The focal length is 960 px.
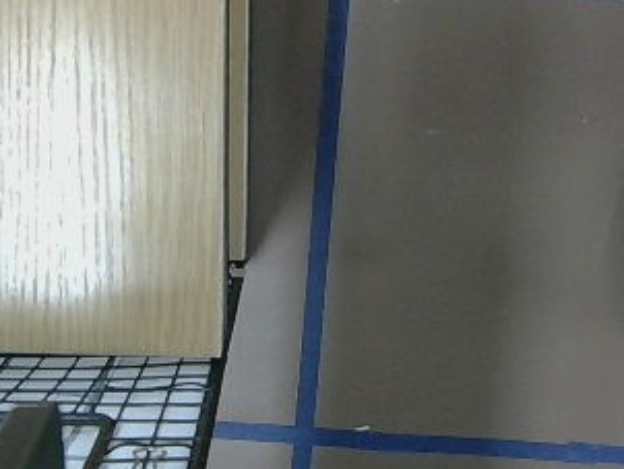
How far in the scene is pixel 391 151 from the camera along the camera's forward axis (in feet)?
1.552

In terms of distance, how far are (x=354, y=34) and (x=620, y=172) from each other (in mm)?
149

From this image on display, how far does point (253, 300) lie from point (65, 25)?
16.3 cm

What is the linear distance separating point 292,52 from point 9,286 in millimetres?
172

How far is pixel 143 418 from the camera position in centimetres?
37.3

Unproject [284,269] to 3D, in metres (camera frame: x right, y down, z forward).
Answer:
(-0.014, 0.017, 0.479)

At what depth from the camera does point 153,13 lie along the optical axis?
427 millimetres

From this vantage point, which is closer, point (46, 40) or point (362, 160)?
point (46, 40)

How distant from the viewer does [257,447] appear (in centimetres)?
49.5

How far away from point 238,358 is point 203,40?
0.528 feet

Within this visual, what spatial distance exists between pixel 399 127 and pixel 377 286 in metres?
0.081

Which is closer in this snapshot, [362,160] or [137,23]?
[137,23]

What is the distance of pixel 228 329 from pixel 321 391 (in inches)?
2.36

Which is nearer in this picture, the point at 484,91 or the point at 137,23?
the point at 137,23

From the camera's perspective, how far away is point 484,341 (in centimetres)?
49.1

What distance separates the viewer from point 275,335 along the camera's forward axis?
485 mm

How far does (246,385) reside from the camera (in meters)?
0.489

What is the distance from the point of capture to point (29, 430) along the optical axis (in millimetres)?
133

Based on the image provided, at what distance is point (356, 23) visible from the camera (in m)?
0.462

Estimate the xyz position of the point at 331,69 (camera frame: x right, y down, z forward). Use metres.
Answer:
(0.010, -0.081, 0.464)

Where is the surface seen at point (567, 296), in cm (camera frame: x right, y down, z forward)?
(12.8, 3.1, 48.8)
